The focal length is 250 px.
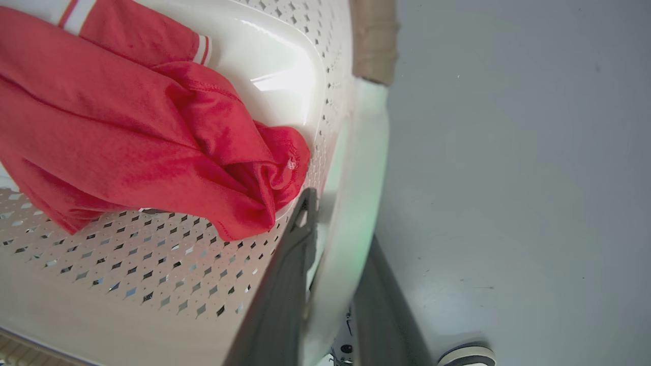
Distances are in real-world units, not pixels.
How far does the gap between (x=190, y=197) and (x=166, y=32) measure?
0.133 metres

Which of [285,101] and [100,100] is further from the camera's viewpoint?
[285,101]

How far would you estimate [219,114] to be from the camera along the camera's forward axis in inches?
7.85

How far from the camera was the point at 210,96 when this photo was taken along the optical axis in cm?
19.7

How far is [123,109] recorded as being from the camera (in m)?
0.170

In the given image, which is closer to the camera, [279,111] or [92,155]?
[92,155]

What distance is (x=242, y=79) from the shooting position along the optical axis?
22.2 centimetres

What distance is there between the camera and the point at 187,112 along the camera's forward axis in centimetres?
19.6

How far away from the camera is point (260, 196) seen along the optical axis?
218 mm

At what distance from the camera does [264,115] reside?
0.230m

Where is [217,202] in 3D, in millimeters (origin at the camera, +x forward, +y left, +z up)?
(193, 82, -16)

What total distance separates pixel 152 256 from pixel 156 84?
0.438 feet

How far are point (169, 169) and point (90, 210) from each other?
8.0 centimetres

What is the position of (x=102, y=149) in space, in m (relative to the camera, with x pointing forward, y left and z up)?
(0.164, 0.148, 0.022)

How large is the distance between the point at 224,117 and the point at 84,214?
0.450 ft

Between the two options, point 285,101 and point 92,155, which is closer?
point 92,155

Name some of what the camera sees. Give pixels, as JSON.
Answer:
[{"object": "basket floor", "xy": [276, 71]}]

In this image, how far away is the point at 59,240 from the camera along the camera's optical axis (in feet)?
0.634
